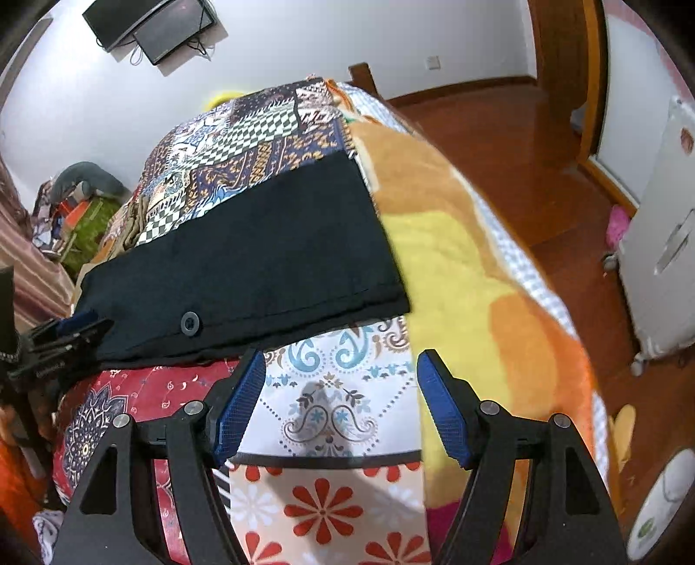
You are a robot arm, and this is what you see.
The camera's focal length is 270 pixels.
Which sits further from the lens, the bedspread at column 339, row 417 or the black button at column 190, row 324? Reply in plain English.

The black button, it's more distant.

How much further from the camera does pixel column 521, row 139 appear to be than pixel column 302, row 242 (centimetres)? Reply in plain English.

Close to 76.9 cm.

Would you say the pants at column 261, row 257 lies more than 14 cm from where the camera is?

yes

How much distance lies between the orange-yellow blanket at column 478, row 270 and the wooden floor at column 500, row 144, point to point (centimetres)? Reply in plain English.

Straight line: 125.3 cm.

